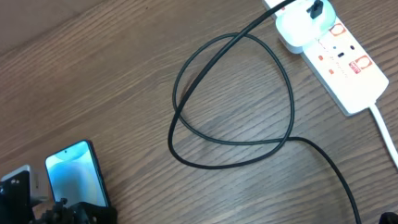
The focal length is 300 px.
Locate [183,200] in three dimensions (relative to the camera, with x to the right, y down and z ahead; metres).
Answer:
(-0.019, 0.118, 0.404)

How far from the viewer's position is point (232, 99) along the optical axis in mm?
412

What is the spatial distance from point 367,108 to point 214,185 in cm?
22.1

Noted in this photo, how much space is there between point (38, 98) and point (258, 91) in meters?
0.343

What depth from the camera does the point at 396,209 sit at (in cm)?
33.2

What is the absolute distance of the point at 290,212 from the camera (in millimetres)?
364

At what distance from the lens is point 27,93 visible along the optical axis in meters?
0.504

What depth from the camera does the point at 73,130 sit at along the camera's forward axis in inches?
18.45

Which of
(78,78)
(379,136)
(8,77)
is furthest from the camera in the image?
(8,77)

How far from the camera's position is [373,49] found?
1.226 feet

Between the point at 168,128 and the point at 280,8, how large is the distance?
216 millimetres

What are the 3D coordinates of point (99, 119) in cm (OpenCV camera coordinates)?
(-14.5, 1.2, 46.1)

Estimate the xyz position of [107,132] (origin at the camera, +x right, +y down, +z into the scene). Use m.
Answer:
(-0.132, 0.031, 0.453)

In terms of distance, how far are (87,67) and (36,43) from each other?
0.106 metres

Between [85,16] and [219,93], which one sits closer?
[219,93]

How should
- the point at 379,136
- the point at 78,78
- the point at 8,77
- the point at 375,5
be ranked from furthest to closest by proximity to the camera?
the point at 8,77
the point at 78,78
the point at 375,5
the point at 379,136

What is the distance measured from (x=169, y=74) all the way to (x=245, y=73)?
0.364 ft

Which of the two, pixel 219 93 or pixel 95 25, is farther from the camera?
pixel 95 25

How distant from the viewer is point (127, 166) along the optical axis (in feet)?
1.426

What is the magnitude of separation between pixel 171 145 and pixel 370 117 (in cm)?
26.3

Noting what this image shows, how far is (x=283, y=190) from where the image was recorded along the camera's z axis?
0.371 meters

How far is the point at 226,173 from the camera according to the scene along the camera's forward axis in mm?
395

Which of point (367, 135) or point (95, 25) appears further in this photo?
point (95, 25)
